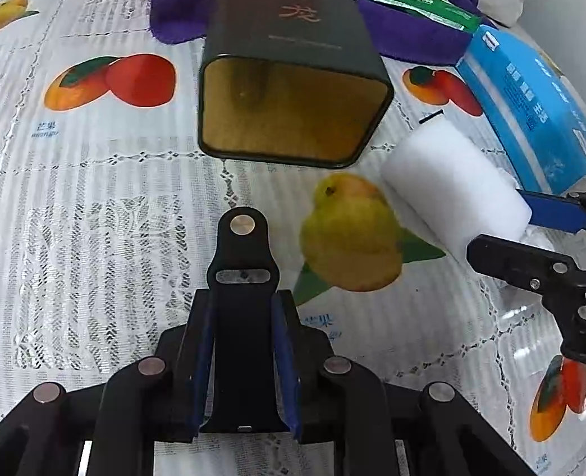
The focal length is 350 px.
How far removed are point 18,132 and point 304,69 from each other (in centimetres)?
15.7

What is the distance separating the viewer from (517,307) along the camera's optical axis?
16.8cm

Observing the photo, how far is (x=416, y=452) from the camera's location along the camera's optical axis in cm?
6.7

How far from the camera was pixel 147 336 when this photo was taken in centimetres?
11.9

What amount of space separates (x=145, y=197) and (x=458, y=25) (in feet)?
1.026

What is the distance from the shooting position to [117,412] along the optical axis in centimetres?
5.9

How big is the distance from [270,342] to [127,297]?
0.192 feet

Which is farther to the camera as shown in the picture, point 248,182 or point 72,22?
point 72,22

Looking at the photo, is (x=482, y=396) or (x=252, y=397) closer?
(x=252, y=397)

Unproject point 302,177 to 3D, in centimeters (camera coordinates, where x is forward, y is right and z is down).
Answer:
(17.0, 0.5, -3.0)

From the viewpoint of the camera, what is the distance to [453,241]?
0.167 metres

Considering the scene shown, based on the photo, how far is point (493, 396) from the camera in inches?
5.60

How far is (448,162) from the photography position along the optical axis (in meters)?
0.160

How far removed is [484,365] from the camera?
148 mm

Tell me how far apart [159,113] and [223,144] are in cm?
4.6

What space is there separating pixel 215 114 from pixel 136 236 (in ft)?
0.205

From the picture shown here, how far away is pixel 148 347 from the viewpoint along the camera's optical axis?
11.7 cm

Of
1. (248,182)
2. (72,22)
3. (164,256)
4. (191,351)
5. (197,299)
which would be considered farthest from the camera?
(72,22)

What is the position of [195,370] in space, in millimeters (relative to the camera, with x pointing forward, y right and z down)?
(77, -23, 33)

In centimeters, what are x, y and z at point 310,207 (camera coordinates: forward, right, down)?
(16.3, 0.8, -1.4)

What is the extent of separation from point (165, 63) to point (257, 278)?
0.148 meters

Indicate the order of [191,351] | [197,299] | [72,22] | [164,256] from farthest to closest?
[72,22] > [164,256] > [197,299] > [191,351]

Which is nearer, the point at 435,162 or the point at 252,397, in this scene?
the point at 252,397
